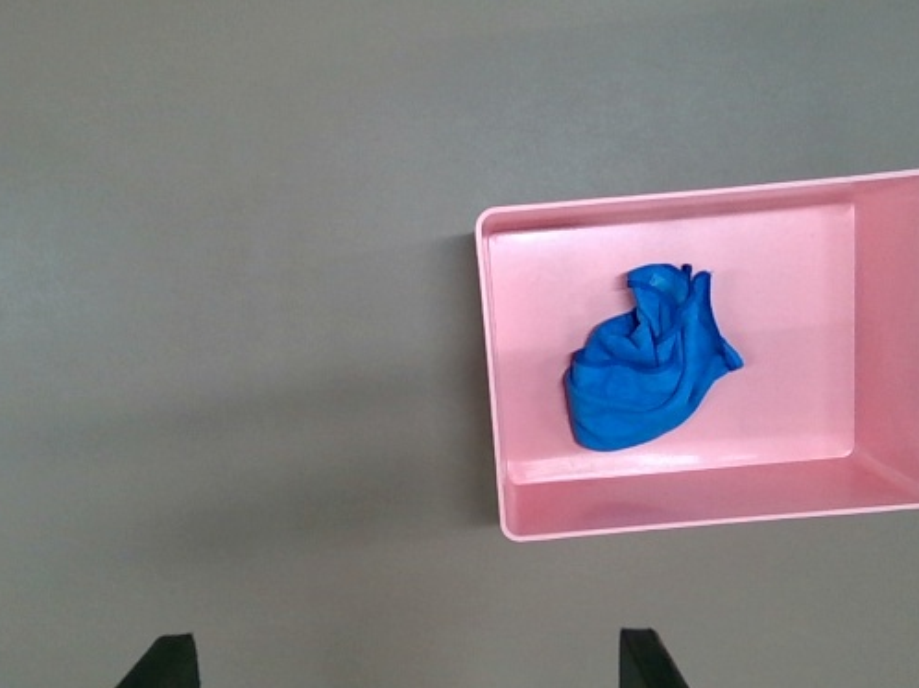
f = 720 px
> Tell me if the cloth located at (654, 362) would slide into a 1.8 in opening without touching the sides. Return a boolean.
false
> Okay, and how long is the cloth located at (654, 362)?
about 6.1 in
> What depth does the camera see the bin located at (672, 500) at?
about 22.3 in
